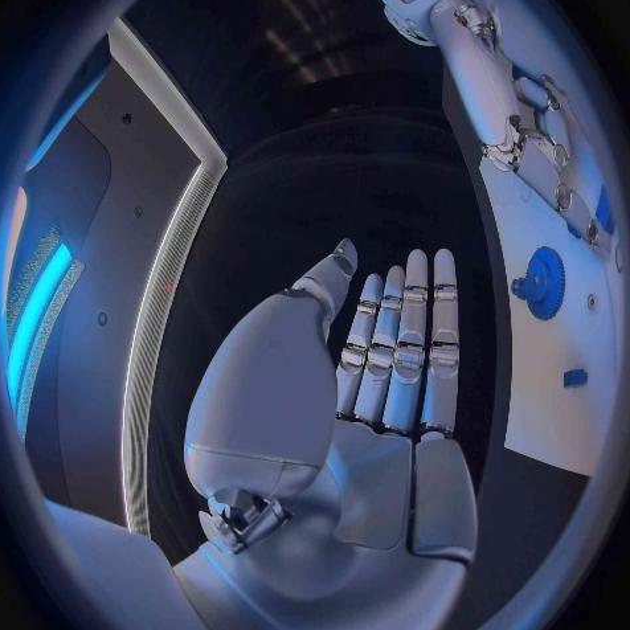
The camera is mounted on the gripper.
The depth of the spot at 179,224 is 100.1 centimeters.
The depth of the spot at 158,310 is 92.2 centimeters.
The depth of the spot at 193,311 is 86.4 centimeters.
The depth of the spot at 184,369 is 78.4 centimeters.
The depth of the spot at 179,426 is 70.7 centimeters.
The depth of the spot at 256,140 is 110.3 centimeters.
